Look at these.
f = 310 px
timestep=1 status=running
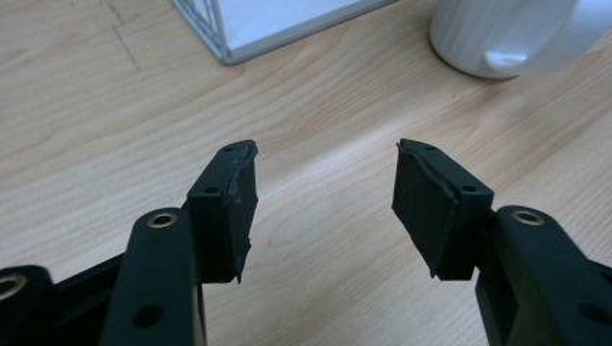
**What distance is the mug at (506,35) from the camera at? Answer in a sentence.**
The z-distance from the camera to the mug at (506,35) is 0.190 m.

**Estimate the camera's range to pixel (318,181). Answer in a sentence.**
The estimated depth of pixel (318,181) from the camera is 0.181 m.

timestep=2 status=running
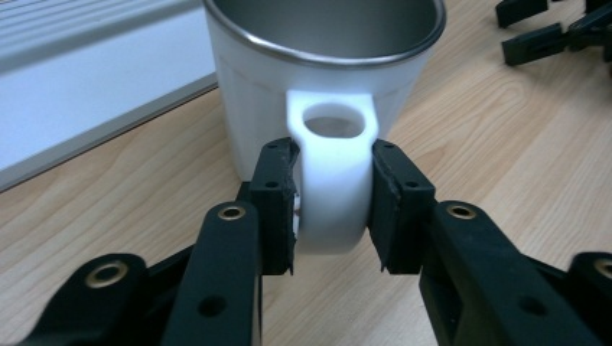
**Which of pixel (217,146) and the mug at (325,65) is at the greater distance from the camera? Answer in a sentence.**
Of pixel (217,146) and the mug at (325,65), the one sitting further away is pixel (217,146).

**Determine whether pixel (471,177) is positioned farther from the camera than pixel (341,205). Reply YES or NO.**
YES.

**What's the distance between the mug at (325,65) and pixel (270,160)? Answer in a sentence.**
In the real scene, the mug at (325,65) and pixel (270,160) are separated by 0.032 m, point to point.

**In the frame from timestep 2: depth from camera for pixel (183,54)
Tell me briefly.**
The distance from the camera to pixel (183,54) is 0.215 m.

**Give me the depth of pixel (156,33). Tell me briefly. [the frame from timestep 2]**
The range from the camera to pixel (156,33) is 0.223 m.

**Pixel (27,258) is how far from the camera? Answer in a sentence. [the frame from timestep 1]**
From where the picture was taken, pixel (27,258) is about 0.154 m away.

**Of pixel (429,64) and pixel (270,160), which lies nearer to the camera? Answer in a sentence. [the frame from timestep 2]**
Between pixel (429,64) and pixel (270,160), the one more in the foreground is pixel (270,160).

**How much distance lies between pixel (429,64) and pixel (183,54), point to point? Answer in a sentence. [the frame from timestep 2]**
Pixel (183,54) lies at a distance from pixel (429,64) of about 0.195 m.

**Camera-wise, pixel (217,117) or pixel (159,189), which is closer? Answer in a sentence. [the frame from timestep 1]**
Between pixel (217,117) and pixel (159,189), the one that comes first in depth is pixel (159,189).

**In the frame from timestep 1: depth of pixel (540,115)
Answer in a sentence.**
From where the picture was taken, pixel (540,115) is about 0.211 m away.

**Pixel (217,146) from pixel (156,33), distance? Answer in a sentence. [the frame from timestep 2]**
A string stretched from pixel (217,146) to pixel (156,33) would measure 0.104 m.

